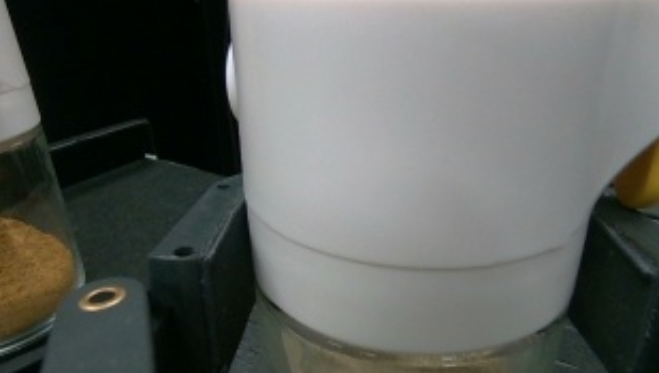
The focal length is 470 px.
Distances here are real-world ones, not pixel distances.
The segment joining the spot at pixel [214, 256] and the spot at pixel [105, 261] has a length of 19.3 cm.
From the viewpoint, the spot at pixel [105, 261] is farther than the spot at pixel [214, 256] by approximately 16.7 cm.
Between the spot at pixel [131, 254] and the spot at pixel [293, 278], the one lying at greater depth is the spot at pixel [131, 254].
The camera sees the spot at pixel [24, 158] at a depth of 15.6 cm.
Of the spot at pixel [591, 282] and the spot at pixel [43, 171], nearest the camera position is the spot at pixel [591, 282].
